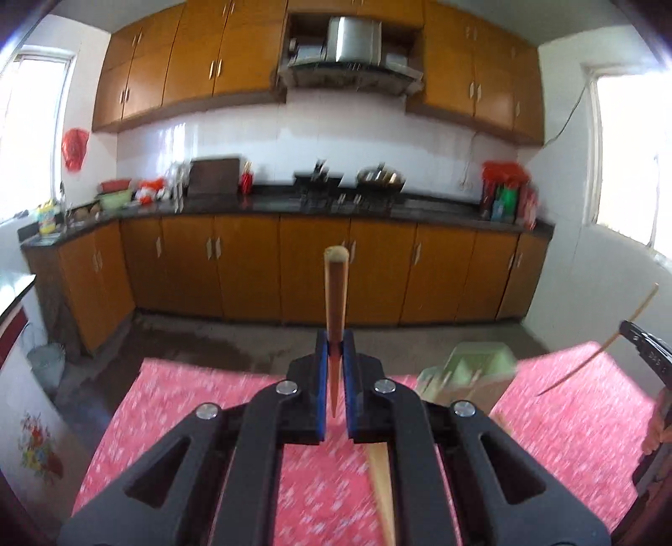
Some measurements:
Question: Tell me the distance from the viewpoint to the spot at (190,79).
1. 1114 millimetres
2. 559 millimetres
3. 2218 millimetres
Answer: 1

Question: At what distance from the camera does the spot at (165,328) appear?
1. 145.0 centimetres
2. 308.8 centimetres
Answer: 1

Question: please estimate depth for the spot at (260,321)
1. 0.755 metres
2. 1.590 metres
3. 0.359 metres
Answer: 2

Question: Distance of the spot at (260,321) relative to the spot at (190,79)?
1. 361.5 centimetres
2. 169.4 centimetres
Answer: 2

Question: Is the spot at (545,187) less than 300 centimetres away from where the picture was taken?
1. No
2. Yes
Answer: 2

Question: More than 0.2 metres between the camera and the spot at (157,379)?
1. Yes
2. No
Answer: 1

